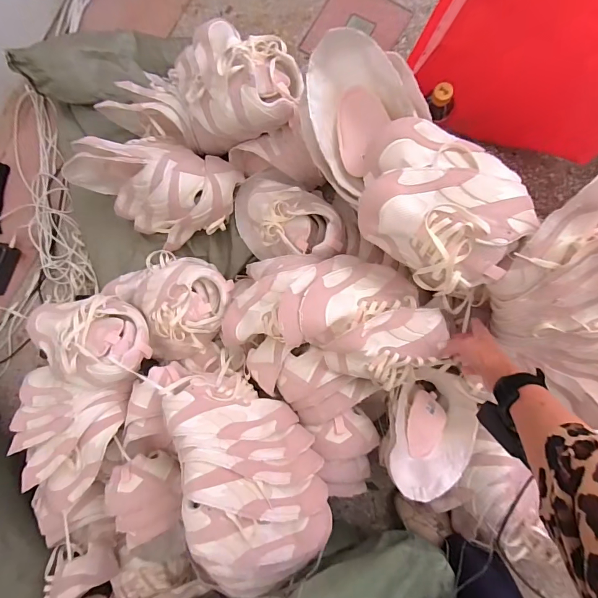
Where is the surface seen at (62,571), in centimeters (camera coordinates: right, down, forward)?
(-46.9, 53.9, 70.1)

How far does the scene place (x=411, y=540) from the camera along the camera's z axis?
59.8cm

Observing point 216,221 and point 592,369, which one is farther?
point 216,221

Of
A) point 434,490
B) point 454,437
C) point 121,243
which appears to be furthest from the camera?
point 121,243

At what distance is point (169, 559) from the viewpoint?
77.6 cm

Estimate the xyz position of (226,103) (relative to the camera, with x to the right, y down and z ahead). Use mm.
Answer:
(-122, -331, 600)

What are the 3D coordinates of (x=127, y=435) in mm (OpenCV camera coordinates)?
(-314, 250, 648)

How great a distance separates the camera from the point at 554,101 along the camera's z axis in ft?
1.89

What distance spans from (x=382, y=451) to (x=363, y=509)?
0.24m

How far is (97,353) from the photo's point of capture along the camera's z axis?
598 mm

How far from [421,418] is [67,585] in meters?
0.74

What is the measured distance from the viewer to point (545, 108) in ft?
1.94

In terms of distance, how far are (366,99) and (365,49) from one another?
2.51 inches

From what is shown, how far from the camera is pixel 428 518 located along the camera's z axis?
727mm

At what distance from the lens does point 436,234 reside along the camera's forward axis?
1.492 ft

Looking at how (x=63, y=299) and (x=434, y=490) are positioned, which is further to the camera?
(x=63, y=299)

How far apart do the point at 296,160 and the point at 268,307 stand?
0.31 meters

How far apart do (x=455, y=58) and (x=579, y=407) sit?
1.851ft

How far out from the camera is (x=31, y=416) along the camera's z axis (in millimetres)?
655

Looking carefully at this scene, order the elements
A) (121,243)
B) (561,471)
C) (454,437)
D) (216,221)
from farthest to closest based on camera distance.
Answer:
(121,243) > (216,221) > (454,437) > (561,471)

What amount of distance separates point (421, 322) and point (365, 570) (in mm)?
346

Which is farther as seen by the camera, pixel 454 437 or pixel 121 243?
pixel 121 243

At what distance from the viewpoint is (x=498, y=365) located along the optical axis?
436 mm
